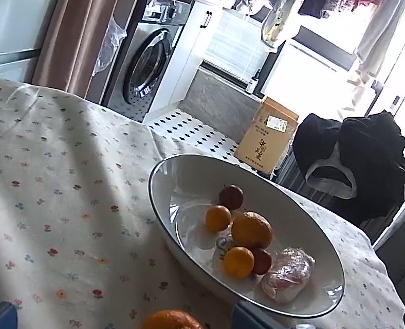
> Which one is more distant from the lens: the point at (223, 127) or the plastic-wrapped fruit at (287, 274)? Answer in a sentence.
Between the point at (223, 127) and the plastic-wrapped fruit at (287, 274), the greater distance from the camera belongs to the point at (223, 127).
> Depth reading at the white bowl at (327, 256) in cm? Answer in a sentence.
As far as I can tell, the white bowl at (327, 256) is 35.9 centimetres from the camera.
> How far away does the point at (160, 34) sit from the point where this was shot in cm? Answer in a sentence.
The depth of the point at (160, 34) is 178.7 centimetres.
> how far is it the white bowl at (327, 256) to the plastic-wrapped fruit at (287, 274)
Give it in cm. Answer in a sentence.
The Euclidean distance from the white bowl at (327, 256) to the plastic-wrapped fruit at (287, 274) measures 6.9 centimetres.
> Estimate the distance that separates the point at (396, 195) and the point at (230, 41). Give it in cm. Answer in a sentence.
The point at (396, 195) and the point at (230, 41) sit about 194.6 centimetres from each other.
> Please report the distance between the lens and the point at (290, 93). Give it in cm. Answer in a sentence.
As far as I can tell, the point at (290, 93) is 270.8 centimetres from the camera.
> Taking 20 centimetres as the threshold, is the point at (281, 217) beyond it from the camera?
yep
